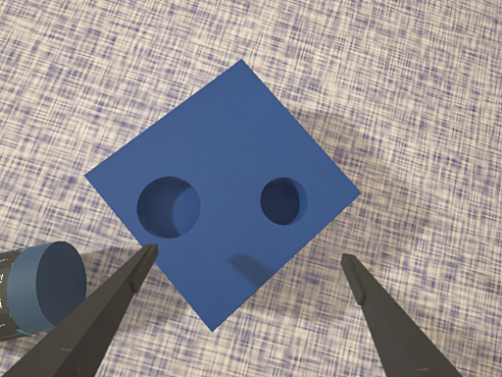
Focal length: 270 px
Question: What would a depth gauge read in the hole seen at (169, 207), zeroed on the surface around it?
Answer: About 0.012 m

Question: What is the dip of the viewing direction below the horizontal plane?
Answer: About 80 deg

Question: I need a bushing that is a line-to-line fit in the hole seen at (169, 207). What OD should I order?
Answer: About 0.035 m

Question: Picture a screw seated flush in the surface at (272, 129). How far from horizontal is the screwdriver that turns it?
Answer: About 90 deg

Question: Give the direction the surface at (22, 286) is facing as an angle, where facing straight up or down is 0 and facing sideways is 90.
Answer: About 9 deg

